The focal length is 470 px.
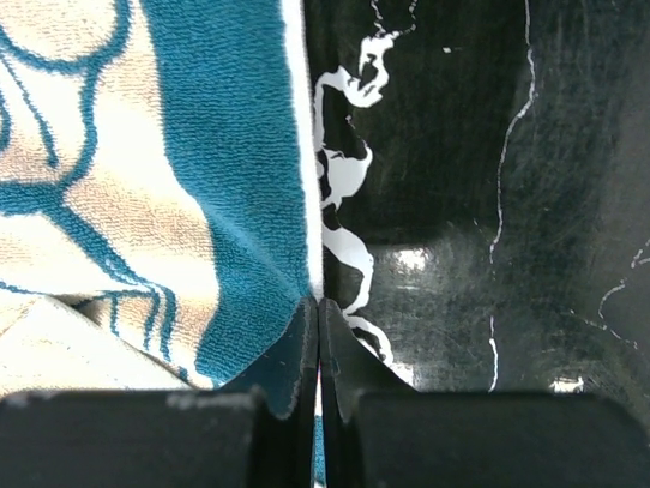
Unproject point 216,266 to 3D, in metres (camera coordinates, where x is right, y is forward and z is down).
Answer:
(-0.040, 0.174, 0.008)

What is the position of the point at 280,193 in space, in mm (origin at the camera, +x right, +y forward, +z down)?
(-15, 159, -17)

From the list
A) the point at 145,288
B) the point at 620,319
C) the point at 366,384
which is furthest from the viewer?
the point at 145,288

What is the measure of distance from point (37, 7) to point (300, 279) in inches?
4.78

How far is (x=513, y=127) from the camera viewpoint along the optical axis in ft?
0.469

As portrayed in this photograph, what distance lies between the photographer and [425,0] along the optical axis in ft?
0.434

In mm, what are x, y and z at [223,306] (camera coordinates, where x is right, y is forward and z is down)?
(-39, 180, 24)

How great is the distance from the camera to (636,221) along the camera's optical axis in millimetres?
148

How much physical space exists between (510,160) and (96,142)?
0.140 m

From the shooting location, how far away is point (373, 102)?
0.147 m

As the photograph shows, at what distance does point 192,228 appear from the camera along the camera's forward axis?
170 millimetres

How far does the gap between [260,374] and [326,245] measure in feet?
0.291

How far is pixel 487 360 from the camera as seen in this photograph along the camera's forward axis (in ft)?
0.592

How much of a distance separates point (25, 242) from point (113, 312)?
4.2cm

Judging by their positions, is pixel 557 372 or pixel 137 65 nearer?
pixel 137 65

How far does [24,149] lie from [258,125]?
0.091m

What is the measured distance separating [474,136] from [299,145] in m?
0.055

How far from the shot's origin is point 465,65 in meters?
0.138

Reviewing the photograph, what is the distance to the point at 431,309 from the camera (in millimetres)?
175

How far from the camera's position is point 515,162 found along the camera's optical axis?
0.483 ft

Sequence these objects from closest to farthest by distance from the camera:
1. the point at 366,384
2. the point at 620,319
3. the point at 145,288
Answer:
the point at 366,384, the point at 620,319, the point at 145,288

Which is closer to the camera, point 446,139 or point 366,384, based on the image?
point 366,384
